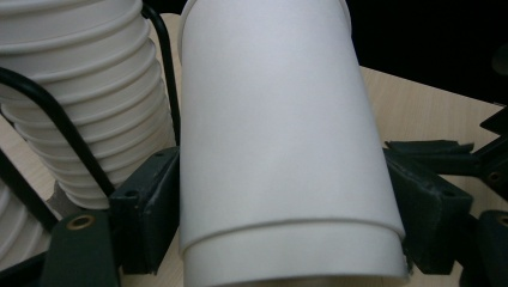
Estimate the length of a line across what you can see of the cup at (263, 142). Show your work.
Physical span ≈ 6.0 cm
Edge pixels: (182, 143), (380, 142)
Span in the image = √((380 − 182)² + (143 − 142)²) = 198 px
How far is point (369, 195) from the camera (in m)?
0.064
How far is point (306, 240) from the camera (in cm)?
5.5
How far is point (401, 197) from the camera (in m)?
0.076
